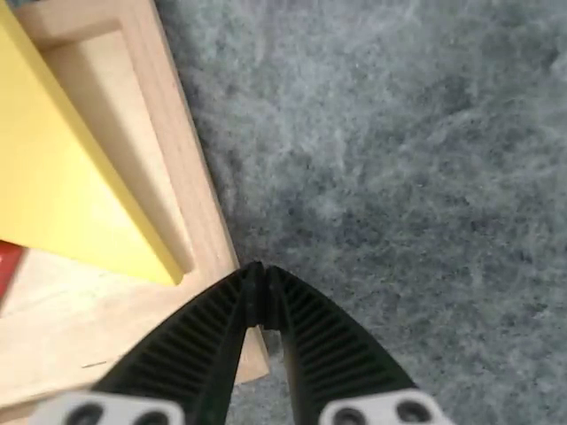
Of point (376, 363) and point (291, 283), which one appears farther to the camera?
point (291, 283)

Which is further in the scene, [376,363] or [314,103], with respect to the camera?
[314,103]

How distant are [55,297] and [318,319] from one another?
0.085 meters

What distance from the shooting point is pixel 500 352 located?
137 mm

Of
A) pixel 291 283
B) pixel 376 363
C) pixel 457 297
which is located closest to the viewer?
pixel 376 363

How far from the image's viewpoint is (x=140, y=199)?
0.125m

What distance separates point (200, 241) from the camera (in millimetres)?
123

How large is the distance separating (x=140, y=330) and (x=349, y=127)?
0.093 metres

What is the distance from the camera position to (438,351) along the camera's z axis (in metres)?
0.137

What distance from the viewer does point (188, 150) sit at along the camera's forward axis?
0.118 metres

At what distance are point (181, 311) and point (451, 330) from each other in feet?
0.300

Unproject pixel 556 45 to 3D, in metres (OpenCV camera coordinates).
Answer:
(0.086, -0.050, 0.123)

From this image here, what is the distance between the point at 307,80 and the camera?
0.126 meters

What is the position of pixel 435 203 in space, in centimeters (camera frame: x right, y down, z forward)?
(5.1, -0.1, 13.1)

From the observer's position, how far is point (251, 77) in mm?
126

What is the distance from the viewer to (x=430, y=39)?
4.87 inches

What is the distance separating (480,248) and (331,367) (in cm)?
7.4

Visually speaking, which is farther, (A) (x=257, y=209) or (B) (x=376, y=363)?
(A) (x=257, y=209)

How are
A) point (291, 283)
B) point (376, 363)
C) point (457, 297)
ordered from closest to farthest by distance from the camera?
point (376, 363) < point (291, 283) < point (457, 297)

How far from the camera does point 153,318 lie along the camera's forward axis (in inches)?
5.06

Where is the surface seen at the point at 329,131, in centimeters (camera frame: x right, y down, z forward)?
(1.6, -2.4, 12.8)

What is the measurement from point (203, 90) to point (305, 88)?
0.105ft

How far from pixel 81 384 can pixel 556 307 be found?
160mm
